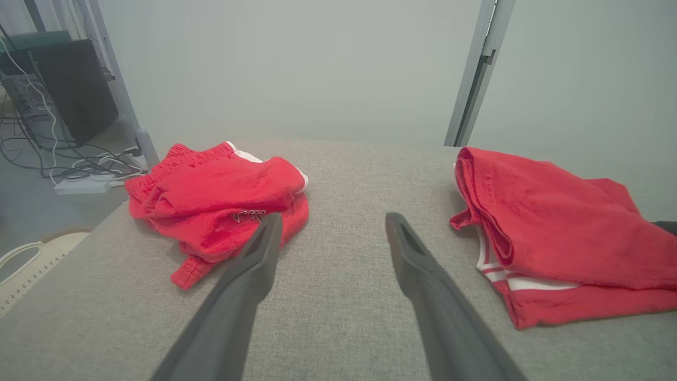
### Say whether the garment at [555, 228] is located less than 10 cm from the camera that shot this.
no

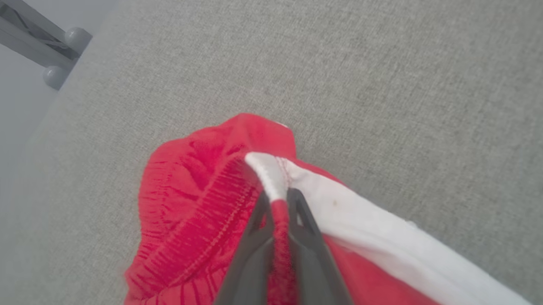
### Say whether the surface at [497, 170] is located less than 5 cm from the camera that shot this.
no

